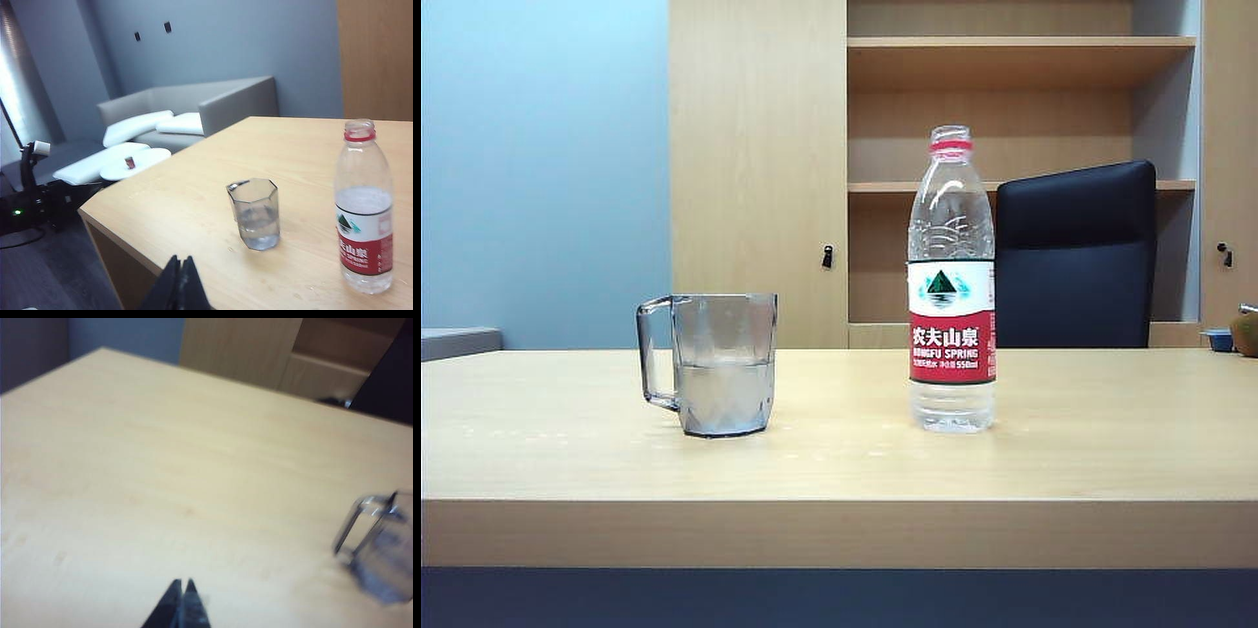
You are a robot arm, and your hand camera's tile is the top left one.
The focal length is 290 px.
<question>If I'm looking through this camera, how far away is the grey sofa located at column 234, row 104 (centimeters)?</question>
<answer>219.2 cm</answer>
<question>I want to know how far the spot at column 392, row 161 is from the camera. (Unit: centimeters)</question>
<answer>68.3 cm</answer>
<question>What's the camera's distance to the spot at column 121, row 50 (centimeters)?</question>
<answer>402.3 cm</answer>
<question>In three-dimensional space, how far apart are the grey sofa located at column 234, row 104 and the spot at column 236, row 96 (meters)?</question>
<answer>0.066 m</answer>
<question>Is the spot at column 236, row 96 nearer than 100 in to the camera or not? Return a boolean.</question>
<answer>True</answer>
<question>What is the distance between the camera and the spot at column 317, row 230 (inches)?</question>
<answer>20.5 in</answer>
